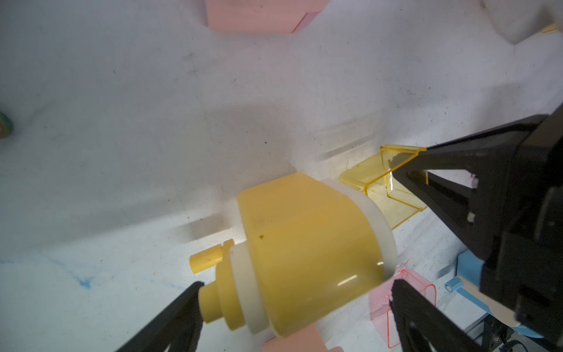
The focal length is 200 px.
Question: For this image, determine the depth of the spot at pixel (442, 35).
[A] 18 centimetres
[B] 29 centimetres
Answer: A

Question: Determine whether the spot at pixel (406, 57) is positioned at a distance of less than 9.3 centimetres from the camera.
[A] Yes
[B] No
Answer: B

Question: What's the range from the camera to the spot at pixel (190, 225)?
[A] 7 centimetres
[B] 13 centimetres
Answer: B

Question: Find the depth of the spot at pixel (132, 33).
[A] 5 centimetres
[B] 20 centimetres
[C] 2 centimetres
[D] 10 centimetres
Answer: D

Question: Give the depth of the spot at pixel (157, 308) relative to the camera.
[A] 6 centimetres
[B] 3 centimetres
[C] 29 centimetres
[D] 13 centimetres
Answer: D

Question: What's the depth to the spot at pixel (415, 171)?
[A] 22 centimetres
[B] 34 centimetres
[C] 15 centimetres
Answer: C

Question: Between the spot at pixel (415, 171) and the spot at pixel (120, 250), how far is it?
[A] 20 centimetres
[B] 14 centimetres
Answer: A

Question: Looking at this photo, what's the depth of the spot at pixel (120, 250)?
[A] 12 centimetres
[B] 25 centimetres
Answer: A

